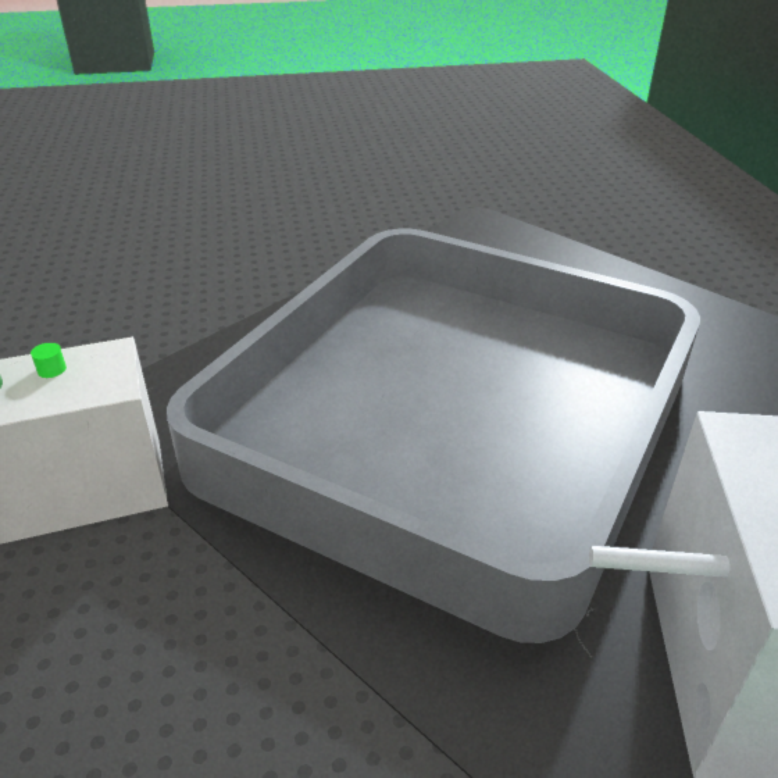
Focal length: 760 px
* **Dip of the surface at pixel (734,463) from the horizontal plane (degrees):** 0
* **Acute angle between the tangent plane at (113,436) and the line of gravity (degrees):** 0
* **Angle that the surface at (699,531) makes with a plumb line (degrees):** 0
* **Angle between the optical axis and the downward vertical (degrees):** 52
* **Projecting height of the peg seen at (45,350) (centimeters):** 1.2
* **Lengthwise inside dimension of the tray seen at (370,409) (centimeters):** 24.7
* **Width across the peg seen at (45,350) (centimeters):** 1.4
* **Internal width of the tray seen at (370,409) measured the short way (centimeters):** 21.8
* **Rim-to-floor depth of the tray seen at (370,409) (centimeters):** 3.6
